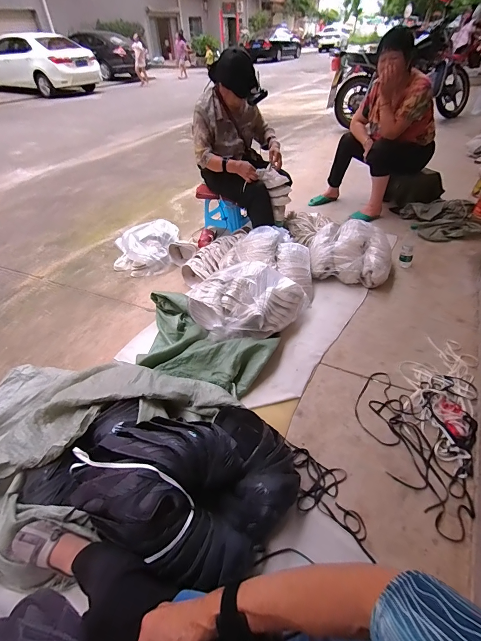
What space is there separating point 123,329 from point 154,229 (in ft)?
2.47

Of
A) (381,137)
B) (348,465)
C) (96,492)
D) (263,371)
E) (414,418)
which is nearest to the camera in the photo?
(96,492)

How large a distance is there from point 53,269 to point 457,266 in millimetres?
2455

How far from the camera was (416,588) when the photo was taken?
0.849ft

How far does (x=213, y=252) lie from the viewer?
1771 mm

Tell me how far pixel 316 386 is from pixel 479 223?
1728mm

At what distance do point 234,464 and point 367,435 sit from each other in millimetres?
476

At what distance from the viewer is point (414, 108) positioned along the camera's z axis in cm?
186.3

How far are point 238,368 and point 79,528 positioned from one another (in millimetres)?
637

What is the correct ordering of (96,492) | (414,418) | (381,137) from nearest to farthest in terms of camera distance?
(96,492), (414,418), (381,137)

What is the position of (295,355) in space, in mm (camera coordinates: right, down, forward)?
(226, 142, 1310)

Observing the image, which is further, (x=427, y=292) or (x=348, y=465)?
(x=427, y=292)

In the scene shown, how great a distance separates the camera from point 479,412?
1.06 m

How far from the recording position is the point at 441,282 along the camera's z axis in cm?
166.6

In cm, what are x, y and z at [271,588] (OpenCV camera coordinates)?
(3.4, 29.0, 34.7)

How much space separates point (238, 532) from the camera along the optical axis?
0.75 meters

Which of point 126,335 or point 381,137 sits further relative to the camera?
point 381,137

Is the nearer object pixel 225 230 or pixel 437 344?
pixel 437 344

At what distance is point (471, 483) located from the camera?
3.003 ft

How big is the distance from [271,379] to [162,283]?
962 mm

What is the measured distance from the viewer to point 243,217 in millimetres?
2123

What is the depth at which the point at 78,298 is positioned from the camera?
1803 mm

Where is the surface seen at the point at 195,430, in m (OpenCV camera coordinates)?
(-0.116, 0.283, 0.825)
